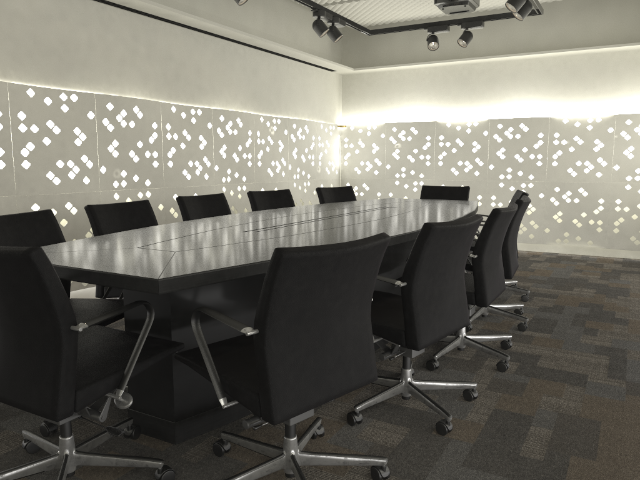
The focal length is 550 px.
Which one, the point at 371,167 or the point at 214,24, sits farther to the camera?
the point at 371,167

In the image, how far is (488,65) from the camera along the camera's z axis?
5.98 meters

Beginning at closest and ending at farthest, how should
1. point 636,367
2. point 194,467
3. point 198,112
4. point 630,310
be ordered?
point 194,467
point 636,367
point 630,310
point 198,112

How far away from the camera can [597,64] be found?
548 centimetres

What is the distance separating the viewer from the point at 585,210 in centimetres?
556

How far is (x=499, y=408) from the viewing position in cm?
217

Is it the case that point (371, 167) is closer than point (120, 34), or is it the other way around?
point (120, 34)

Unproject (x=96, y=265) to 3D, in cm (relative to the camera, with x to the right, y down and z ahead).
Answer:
(-65, 7, 162)

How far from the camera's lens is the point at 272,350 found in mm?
1368

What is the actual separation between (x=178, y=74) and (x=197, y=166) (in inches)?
29.2

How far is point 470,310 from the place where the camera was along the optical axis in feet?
8.79

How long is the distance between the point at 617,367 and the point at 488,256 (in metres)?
0.83

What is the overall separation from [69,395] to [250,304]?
2.56ft

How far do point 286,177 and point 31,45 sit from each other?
2.86 meters

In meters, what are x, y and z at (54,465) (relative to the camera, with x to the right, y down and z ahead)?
(-0.78, 0.67, 1.63)

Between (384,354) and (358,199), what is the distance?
4800 mm

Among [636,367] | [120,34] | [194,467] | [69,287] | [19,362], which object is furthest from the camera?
[120,34]

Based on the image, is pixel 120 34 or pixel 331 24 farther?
pixel 331 24

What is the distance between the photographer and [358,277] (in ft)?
4.95

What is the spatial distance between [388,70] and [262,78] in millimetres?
1781

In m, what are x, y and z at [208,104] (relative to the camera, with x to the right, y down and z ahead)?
(-0.96, -1.16, 4.76)

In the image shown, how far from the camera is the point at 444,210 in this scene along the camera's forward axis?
347 cm

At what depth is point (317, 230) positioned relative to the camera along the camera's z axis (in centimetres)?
243
